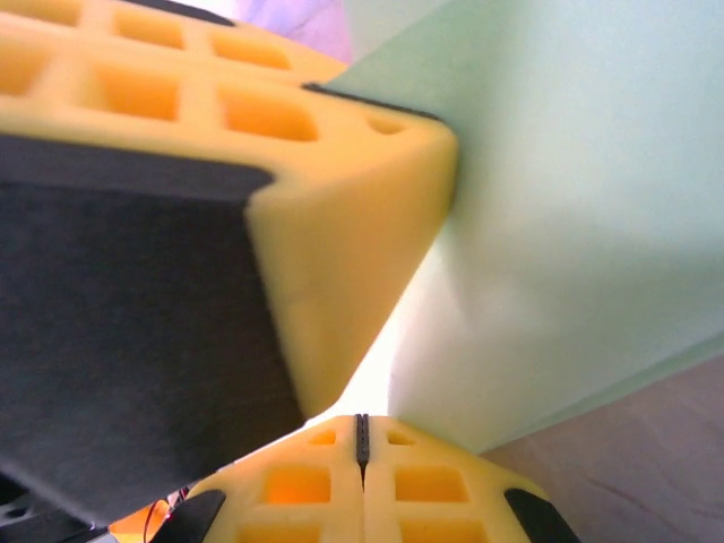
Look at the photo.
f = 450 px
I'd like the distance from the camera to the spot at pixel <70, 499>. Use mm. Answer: It's 51mm away.
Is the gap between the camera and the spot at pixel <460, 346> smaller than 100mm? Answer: Yes
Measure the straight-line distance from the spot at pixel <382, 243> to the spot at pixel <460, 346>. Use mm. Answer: Looks like 36mm.
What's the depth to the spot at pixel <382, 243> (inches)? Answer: About 1.9in from the camera.
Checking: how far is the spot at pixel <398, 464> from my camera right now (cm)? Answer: About 6.9cm from the camera.
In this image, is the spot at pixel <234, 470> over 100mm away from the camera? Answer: No
